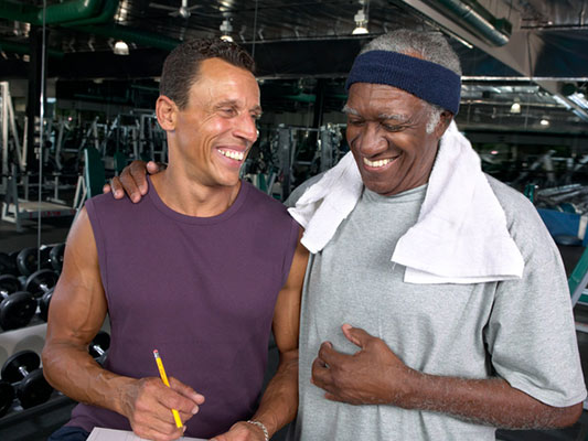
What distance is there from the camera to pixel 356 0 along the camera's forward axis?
21.1 feet

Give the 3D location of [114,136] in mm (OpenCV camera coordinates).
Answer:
(-3096, -1454, 8817)

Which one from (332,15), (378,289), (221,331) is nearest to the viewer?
(378,289)

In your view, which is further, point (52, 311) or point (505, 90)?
point (505, 90)

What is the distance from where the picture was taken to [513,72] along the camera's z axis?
7.47m

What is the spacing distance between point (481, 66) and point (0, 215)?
6.49 m

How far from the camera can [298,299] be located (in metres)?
1.28

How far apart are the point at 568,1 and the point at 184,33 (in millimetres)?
5594

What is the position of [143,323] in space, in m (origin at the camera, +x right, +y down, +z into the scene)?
(-0.34, 0.24, 1.17)

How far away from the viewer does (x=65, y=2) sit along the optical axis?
562 cm

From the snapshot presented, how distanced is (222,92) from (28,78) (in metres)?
4.18

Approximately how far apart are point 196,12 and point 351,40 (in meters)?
2.29

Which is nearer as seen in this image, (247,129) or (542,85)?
(247,129)

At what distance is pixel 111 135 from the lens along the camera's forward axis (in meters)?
8.74

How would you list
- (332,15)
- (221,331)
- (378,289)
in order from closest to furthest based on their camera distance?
(378,289)
(221,331)
(332,15)

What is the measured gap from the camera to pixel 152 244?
1.20 metres

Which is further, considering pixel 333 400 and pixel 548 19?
pixel 548 19

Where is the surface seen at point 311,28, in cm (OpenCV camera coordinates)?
(28, -299, 789)

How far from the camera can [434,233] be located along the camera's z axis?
0.92m

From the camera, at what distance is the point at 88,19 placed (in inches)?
221

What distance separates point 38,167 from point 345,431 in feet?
16.2

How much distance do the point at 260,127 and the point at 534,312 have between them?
29.8 feet

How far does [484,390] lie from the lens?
905mm
